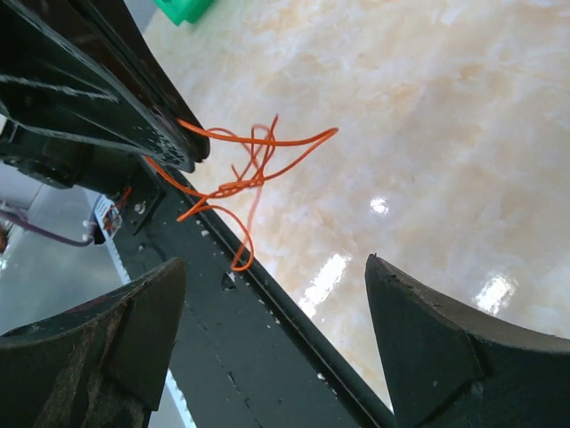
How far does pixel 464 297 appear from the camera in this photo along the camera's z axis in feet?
0.665

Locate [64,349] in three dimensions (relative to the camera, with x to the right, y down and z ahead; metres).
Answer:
(-0.041, 0.025, 0.064)

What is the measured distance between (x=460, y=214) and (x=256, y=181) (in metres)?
0.182

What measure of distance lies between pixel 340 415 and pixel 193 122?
0.658ft

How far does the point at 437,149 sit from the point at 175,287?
0.639ft

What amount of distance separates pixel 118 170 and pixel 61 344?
1.409 feet

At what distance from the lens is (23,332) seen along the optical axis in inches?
2.87

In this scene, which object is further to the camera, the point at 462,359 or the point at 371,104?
the point at 371,104

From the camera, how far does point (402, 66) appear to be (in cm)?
27.4

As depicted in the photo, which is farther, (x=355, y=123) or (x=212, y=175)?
(x=212, y=175)

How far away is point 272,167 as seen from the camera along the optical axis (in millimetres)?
328

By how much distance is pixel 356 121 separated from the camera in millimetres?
285

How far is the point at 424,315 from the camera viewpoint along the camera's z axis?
0.090m

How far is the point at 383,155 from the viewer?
0.261 metres

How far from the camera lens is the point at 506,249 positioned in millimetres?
197

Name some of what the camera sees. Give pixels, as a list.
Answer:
- cables (239,185)

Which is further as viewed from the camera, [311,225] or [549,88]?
[311,225]

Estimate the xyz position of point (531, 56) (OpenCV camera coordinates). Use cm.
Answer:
(15.5, -10.1, 21.8)
